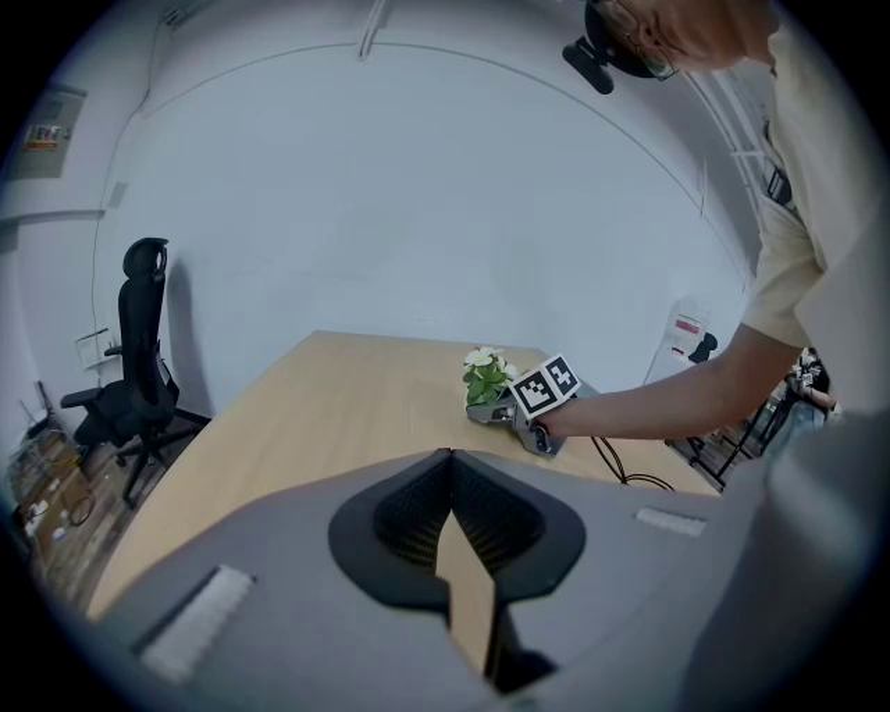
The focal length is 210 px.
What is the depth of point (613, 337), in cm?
110.6
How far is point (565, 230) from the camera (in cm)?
82.6
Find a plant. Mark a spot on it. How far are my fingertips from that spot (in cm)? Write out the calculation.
Where the fingertips would meet: pixel (461, 448), depth ≈ 11.0 cm
Plant: pixel (490, 374), depth ≈ 36.9 cm
Ahead = object depth - fingertip depth = 36.9 - 11.0 = 25.9 cm
Right of the fingertips ≈ 6.9 cm
Down from the fingertips ≈ -1.2 cm
Straight-line distance = √(ahead² + right² + down²) = √(25.9² + 6.9² + (-1.2)²) = 26.8 cm
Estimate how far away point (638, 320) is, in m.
1.104
